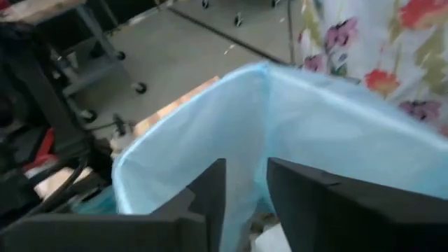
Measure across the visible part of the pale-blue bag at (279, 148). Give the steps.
Physical span ≈ 22.6 cm
Edge pixels: (113, 190), (409, 116)
Span in the image = √((409 − 113)² + (190 − 116)²) = 305 px
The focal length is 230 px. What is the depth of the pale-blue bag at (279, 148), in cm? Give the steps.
Distance = focal length × physical span ÷ span in the image = 230 × 22.6 ÷ 305 = 17.0 cm
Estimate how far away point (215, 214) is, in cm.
7.8
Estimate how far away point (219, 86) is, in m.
0.24
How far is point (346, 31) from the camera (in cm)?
113.8
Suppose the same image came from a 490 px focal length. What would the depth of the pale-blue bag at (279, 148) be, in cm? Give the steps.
Distance = focal length × physical span ÷ span in the image = 490 × 22.6 ÷ 305 = 36.3 cm
